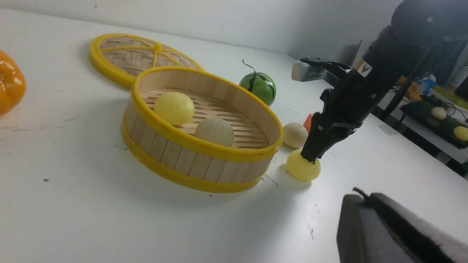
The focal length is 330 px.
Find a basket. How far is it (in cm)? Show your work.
Pixel: (210, 167)
Edges: (129, 100), (270, 161)
Apparent size = √((270 − 129)² + (161 − 100)²) = 154 px
Actual size ≈ 19.9 cm
Depth = focal length × actual size / apparent size = 330 × 19.9 / 154 = 42.6 cm
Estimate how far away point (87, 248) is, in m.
0.293
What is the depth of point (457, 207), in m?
0.672
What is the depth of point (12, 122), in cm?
38.2
